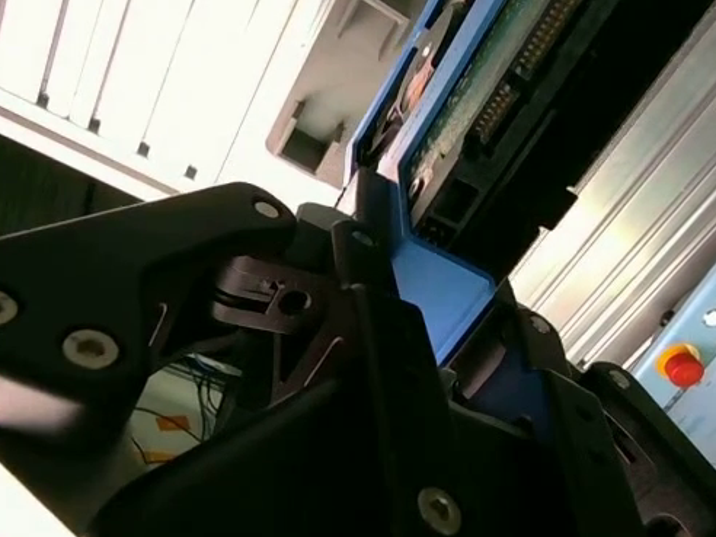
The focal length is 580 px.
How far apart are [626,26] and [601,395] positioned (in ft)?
0.24

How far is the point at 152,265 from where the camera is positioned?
0.280ft

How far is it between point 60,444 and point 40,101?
0.46 metres

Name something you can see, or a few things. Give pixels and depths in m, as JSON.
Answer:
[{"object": "disk", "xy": [524, 60], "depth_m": 0.114}]

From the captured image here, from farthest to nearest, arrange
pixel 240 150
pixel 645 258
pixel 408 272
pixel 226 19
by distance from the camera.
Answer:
1. pixel 645 258
2. pixel 240 150
3. pixel 226 19
4. pixel 408 272

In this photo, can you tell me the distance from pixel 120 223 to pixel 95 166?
16.58 inches

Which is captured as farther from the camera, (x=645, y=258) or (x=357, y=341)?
(x=645, y=258)

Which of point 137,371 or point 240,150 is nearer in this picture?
point 137,371

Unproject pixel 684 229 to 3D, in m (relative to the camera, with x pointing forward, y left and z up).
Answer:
(0.472, -0.274, 0.033)

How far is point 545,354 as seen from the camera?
116 millimetres

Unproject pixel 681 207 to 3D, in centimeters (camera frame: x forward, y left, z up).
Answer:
(46.2, -26.6, 5.0)

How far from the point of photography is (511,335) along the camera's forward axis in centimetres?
12.3

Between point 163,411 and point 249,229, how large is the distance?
1542mm

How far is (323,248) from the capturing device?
11.6cm

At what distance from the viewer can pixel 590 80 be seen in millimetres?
110

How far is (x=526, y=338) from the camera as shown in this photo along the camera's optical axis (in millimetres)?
119

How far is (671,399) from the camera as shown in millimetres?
515

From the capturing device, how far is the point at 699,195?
45.6cm
